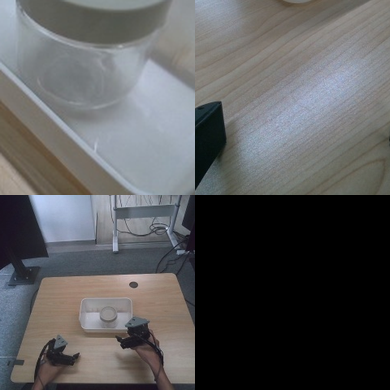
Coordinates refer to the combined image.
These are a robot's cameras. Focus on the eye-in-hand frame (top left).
(1) How much deeper does pixel (189, 19) sit in the image than the white rectangular tray at (3, 82)?
Solution: around 2.6 inches
(2) i need the depth for pixel (162, 158)
Solution: around 7.9 inches
(3) Can you measure pixel (12, 169) to the white rectangular tray at (3, 82)?
Solution: around 2.0 inches
(4) In this image, is pixel (12, 169) over 2.8 inches away from the camera? Return a boolean.
Solution: true
(5) Tell me which of pixel (116, 36) and pixel (169, 88) is more distant from the lens.
Solution: pixel (169, 88)
(6) I need to know: is pixel (67, 46) over 10 inches from the camera? Return a boolean.
Solution: false
